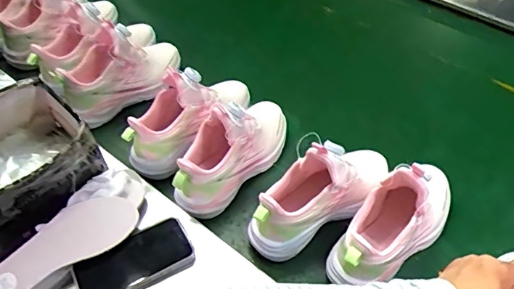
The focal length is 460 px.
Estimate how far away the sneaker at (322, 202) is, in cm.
64.8
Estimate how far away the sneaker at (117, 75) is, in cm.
83.3
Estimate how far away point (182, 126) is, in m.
0.707
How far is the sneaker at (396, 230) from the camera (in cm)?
62.0
